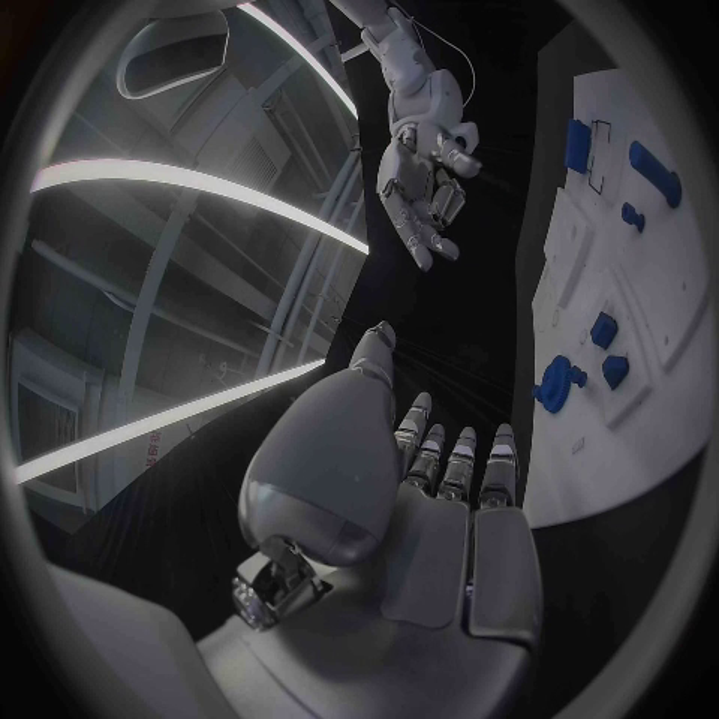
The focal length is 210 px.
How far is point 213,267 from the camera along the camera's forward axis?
1.819 m

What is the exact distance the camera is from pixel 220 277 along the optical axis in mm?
1938

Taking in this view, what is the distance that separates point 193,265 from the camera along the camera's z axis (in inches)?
63.68
